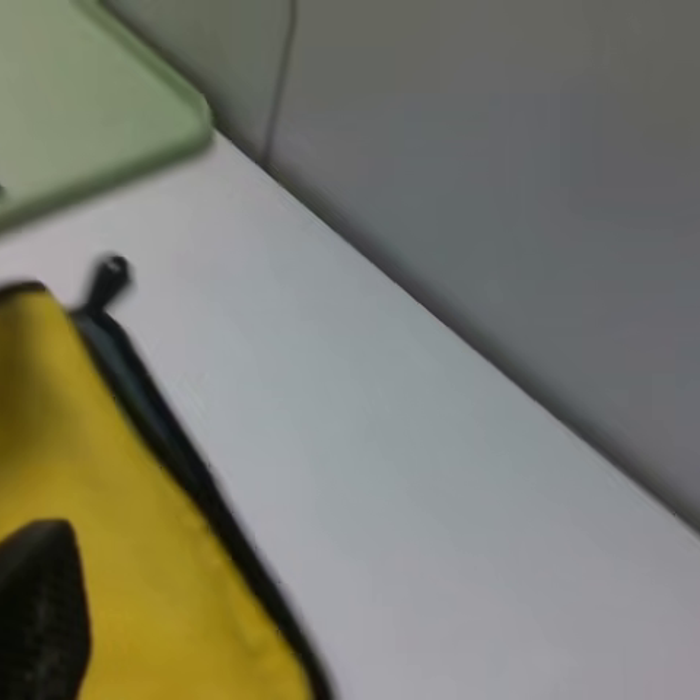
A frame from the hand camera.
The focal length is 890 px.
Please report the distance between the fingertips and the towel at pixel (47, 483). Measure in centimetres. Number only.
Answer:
29.0
